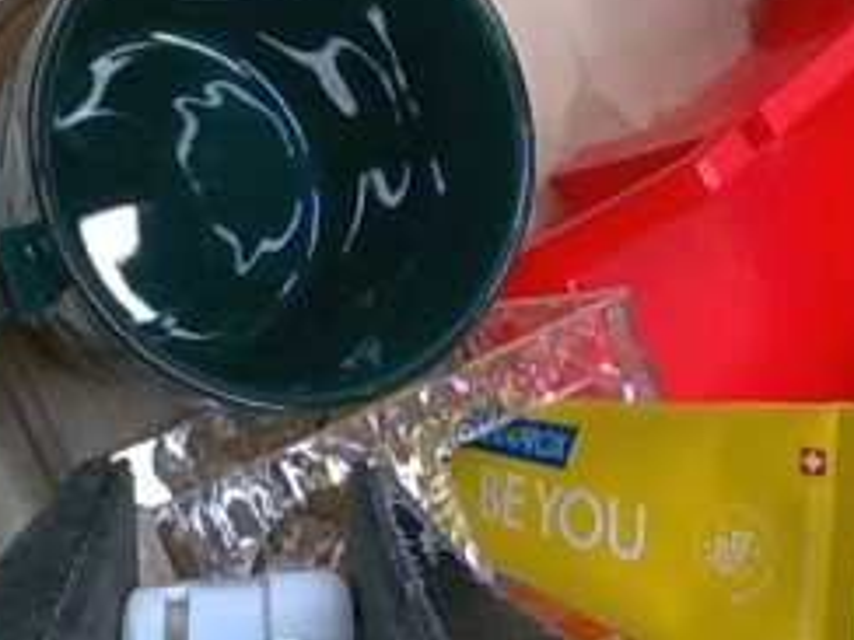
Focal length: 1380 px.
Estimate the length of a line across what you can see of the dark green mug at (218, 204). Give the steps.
Real size: about 8.3 cm
Edges: (17, 66), (442, 357)
Apparent size = sqrt((442 - 17)^2 + (357 - 66)^2) = 515 px
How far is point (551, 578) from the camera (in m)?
0.226
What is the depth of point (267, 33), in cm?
27.9
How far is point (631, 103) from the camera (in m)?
0.376
